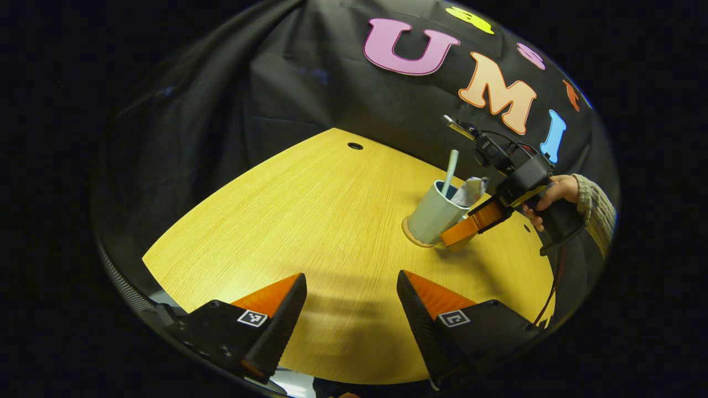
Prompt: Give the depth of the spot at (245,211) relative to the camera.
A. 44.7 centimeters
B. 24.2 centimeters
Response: B

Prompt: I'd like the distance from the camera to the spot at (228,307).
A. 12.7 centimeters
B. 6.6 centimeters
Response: B

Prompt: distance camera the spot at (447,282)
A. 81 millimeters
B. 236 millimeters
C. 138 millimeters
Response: B

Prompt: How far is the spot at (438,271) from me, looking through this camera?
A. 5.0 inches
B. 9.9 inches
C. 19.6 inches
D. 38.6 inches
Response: B

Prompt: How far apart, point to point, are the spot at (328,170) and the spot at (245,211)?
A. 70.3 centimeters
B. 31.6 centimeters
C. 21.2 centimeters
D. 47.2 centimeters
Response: C

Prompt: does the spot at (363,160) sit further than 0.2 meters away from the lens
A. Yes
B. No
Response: A

